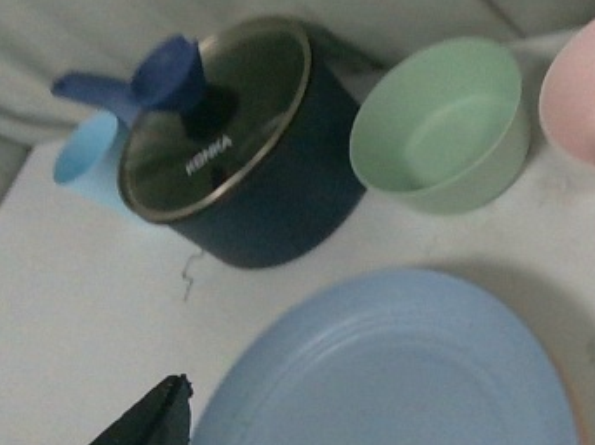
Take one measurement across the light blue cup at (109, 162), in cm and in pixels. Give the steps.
True size ~ 6.7 cm
Edge pixels: (93, 201), (125, 126)
Size in the image = sqrt((125 - 93)**2 + (201 - 126)**2) = 82 px
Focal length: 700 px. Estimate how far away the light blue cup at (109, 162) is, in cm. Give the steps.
Depth = focal length * true size / size in the image = 700 * 6.7 / 82 = 57.2 cm
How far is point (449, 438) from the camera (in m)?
0.343
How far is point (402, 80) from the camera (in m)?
0.452
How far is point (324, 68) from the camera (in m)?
0.450
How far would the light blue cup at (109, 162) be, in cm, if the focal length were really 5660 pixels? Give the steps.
Depth = focal length * true size / size in the image = 5660 * 6.7 / 82 = 462.5 cm
